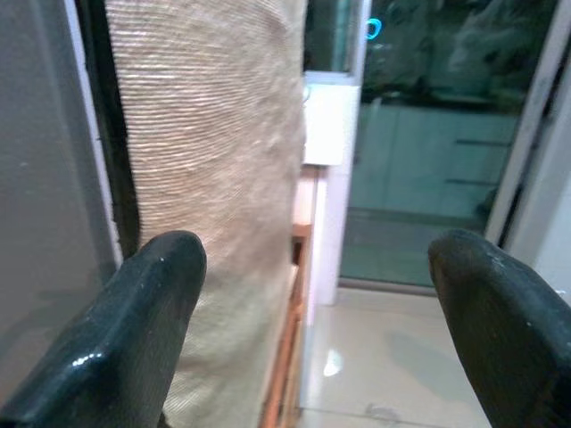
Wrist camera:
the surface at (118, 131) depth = 5.1 inches.
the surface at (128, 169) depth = 5.4 inches.
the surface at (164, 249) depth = 3.3 inches.
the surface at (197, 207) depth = 6.1 inches.
